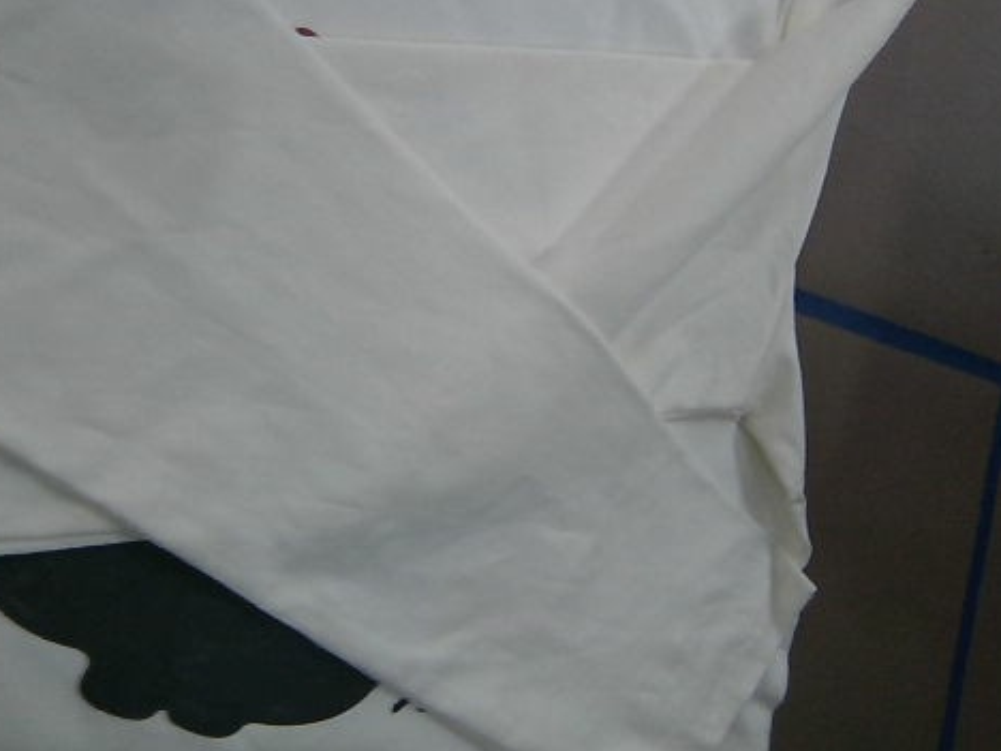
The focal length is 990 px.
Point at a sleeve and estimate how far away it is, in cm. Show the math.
Position in the image: (110, 227)
Edge pixels: (41, 472), (380, 124)
Apparent size = √((380 − 41)² + (472 − 124)²) = 486 px
Actual size ≈ 13.7 cm
Depth = focal length × actual size / apparent size = 990 × 13.7 / 486 = 27.9 cm
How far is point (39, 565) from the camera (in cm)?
26.2
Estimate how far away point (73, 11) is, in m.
0.266
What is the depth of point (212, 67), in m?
0.284
